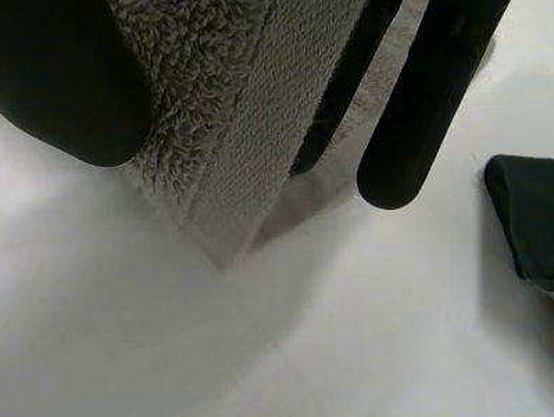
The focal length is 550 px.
Input: How far into the scene is pixel [326, 167], counting from the camera?
A. 0.235 m
B. 0.139 m
Output: A
Input: What depth would a depth sensor at the camera report for pixel [100, 357]?
A. 0.107 m
B. 0.160 m
Output: B
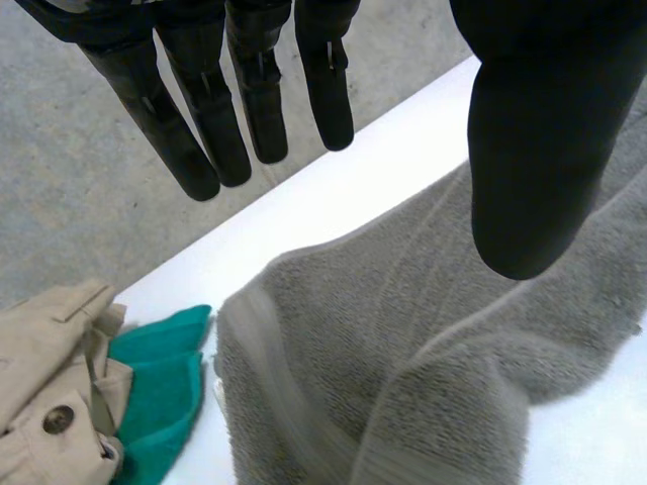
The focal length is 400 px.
Input: How far into the scene is pixel [208, 365], counting from the camera?
A. 0.086 m
B. 0.365 m
C. 0.042 m
D. 0.177 m
Output: B
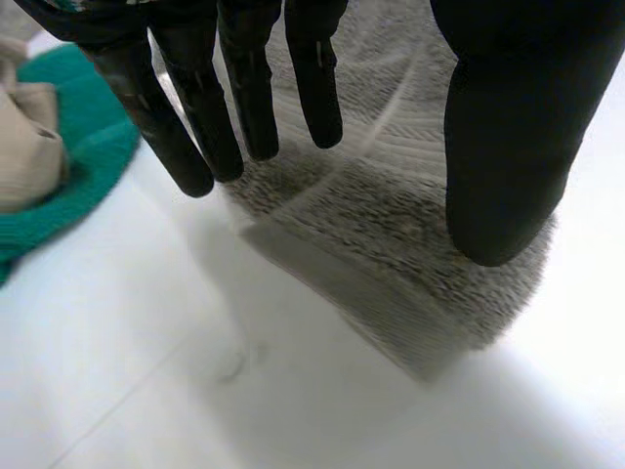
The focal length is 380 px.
Input: How far into the scene is pixel [129, 129], counting from the camera?
A. 0.148 m
B. 0.477 m
C. 0.266 m
D. 0.083 m
Output: C
